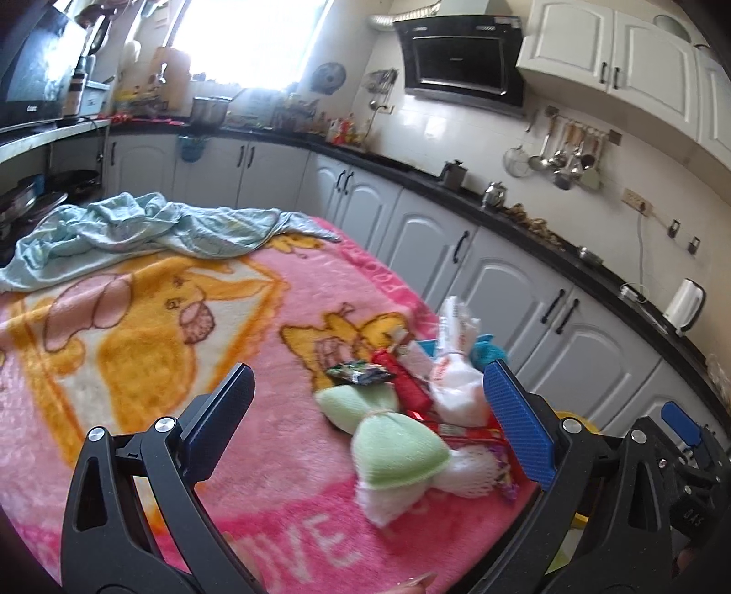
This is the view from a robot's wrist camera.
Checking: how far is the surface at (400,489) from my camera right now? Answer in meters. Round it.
~0.18 meters
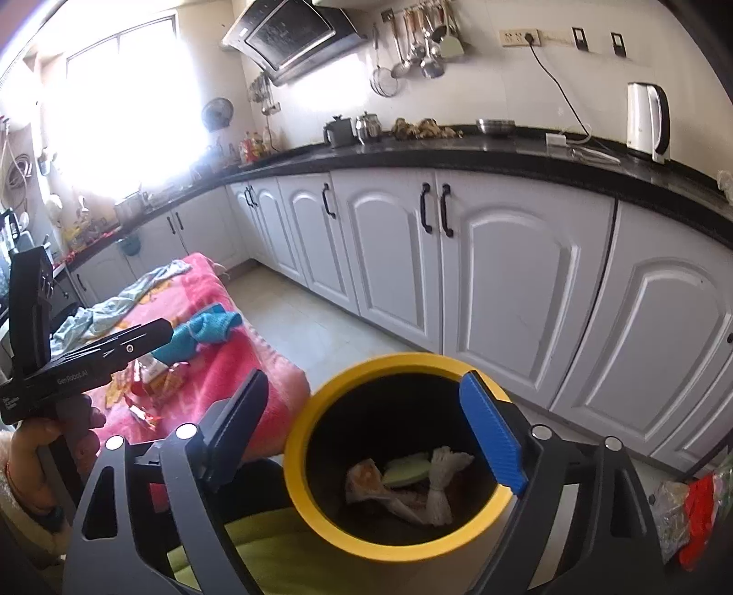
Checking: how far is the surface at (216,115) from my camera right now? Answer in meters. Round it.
~1.75 meters
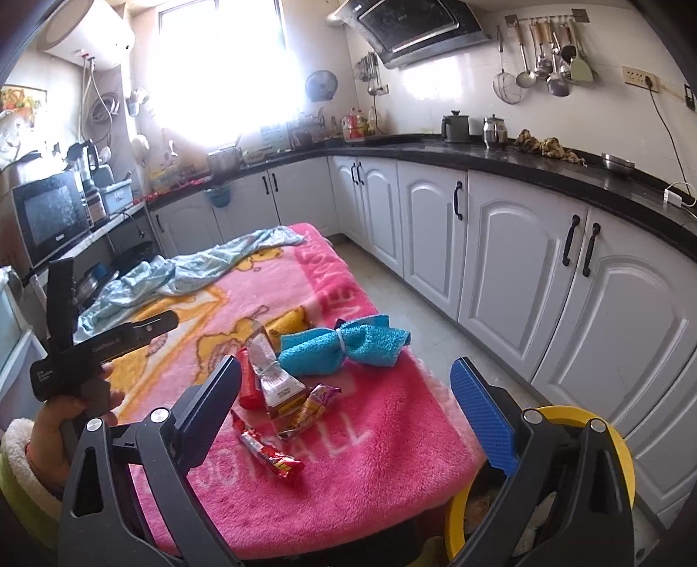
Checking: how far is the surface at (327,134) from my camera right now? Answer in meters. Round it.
~2.00 meters
